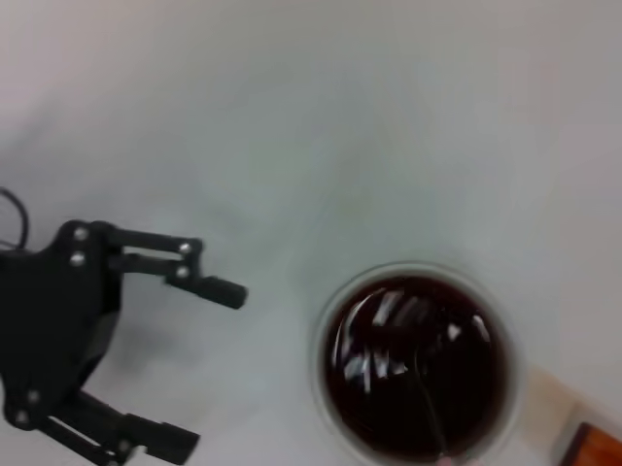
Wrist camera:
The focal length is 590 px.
(1) Can you tell me which is farther away, the spot at (259, 147) or the spot at (87, 399)?
Solution: the spot at (259, 147)
(2) Can you tell me which is farther away, the spot at (52, 249) or the spot at (181, 346)?
Solution: the spot at (181, 346)
(3) Give me the depth of the cup near (418, 367).
Solution: about 11.6 inches
(4) Need depth of the spot at (388, 372) from the camera.
Solution: about 11.6 inches
(5) what's the real distance the spot at (181, 346) to the cup near (418, 367)
Solution: about 4.9 inches
